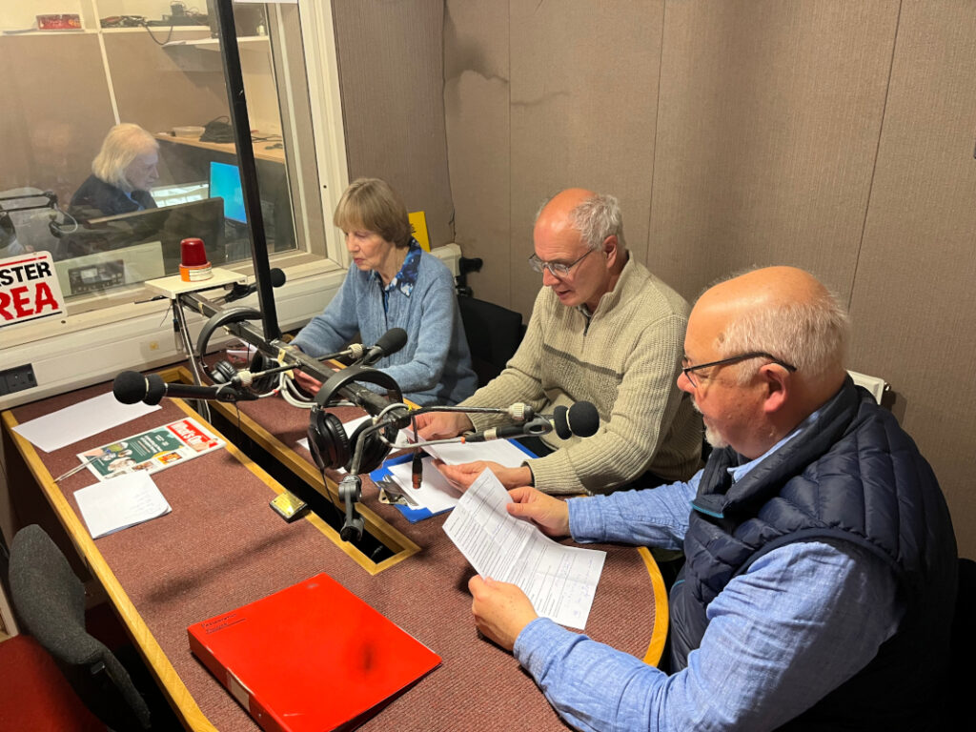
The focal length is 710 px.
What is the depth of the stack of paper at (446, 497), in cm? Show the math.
Edge pixels: (391, 504), (532, 456)
Physical size across the line of sight ≈ 35.8 cm
Size in pixels = √((532 - 391)² + (504 - 456)²) = 149 px
Distance = focal length · physical size / size in pixels = 710 · 35.8 / 149 = 170.6 cm
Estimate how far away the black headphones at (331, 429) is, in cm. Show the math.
Edge pixels: (358, 366), (359, 473)
Physical size across the line of sight ≈ 18.9 cm
Size in pixels = √((359 - 358)² + (473 - 366)²) = 107 px
Distance = focal length · physical size / size in pixels = 710 · 18.9 / 107 = 125.4 cm
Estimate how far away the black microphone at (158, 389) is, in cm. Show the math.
Edge pixels: (112, 390), (254, 395)
Physical size across the line of sight ≈ 25.8 cm
Size in pixels = √((254 - 112)² + (395 - 390)²) = 142 px
Distance = focal length · physical size / size in pixels = 710 · 25.8 / 142 = 129.0 cm
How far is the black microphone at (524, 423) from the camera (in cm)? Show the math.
Edge pixels: (460, 435), (597, 430)
Physical size across the line of sight ≈ 23.7 cm
Size in pixels = √((597 - 460)² + (435 - 430)²) = 137 px
Distance = focal length · physical size / size in pixels = 710 · 23.7 / 137 = 122.8 cm
